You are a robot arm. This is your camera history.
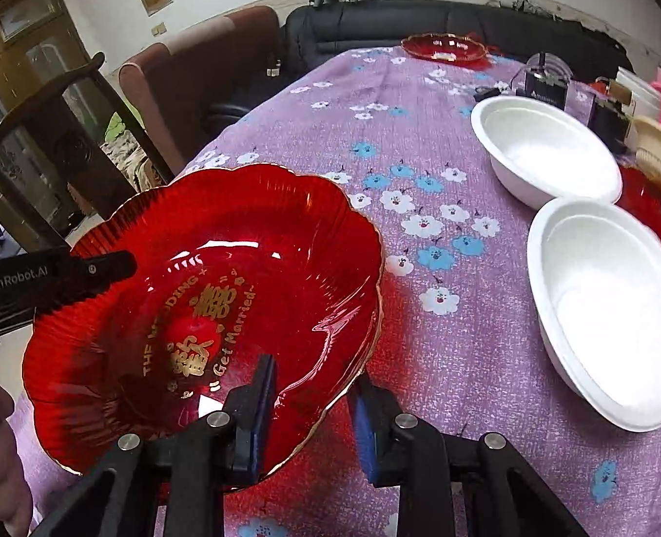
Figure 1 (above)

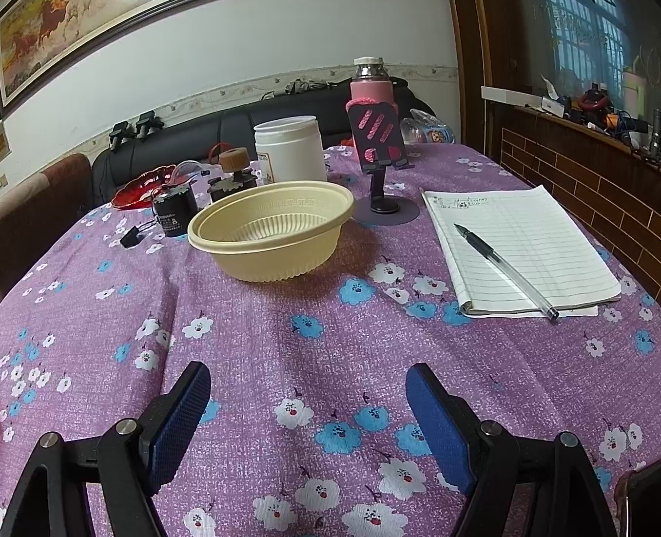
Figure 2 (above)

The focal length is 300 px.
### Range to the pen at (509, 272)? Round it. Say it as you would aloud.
twenty-two centimetres

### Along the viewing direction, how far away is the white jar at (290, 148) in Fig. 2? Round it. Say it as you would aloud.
thirty-three centimetres

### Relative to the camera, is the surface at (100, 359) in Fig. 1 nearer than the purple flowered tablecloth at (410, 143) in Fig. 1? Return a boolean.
true

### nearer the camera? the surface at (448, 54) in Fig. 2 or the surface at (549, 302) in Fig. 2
the surface at (549, 302) in Fig. 2

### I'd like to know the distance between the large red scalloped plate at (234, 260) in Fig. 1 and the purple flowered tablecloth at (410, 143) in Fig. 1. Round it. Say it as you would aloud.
nineteen centimetres

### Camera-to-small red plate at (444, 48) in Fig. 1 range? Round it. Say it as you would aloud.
forty-five centimetres

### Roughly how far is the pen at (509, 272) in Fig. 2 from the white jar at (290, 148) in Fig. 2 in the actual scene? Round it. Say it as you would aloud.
twenty-seven centimetres

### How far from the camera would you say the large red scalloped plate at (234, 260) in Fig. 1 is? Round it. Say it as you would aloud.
nineteen centimetres

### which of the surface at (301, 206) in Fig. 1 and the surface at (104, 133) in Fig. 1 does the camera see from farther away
the surface at (104, 133) in Fig. 1

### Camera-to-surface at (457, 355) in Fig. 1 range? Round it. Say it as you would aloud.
thirteen centimetres

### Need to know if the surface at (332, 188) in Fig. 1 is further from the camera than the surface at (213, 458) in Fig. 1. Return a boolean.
true

